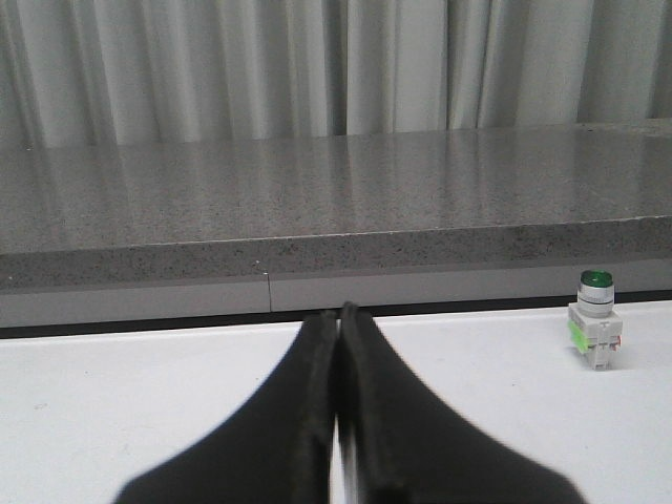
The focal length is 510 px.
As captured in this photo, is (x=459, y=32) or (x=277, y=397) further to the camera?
(x=459, y=32)

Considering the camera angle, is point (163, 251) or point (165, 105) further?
point (165, 105)

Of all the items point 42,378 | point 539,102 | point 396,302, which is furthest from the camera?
point 539,102

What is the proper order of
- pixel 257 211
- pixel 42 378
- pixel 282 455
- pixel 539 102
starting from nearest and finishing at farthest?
pixel 282 455 → pixel 42 378 → pixel 257 211 → pixel 539 102

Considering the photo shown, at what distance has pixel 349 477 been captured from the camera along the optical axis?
0.091 metres

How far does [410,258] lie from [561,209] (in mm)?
175

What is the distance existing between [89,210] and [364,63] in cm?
65.0

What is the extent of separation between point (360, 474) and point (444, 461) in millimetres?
16

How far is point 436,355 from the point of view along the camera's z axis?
47.4 centimetres

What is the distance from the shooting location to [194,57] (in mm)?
1067

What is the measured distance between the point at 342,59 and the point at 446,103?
0.791 ft

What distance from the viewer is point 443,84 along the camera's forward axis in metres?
1.087

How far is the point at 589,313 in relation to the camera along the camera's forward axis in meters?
0.429

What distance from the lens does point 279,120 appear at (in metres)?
1.128

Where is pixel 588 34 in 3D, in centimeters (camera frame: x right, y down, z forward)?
(52.4, -40.5, 108.2)

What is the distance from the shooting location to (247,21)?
1.034 metres

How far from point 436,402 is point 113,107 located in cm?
114.9

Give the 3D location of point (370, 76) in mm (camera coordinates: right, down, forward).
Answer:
(70, -322, 1090)

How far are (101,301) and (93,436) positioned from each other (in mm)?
175

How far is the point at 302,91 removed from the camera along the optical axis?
111.0 cm

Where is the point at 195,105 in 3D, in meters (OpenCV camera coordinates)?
(-0.300, -0.262, 1.097)

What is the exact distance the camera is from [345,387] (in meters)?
0.105

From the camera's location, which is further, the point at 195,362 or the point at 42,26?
the point at 42,26
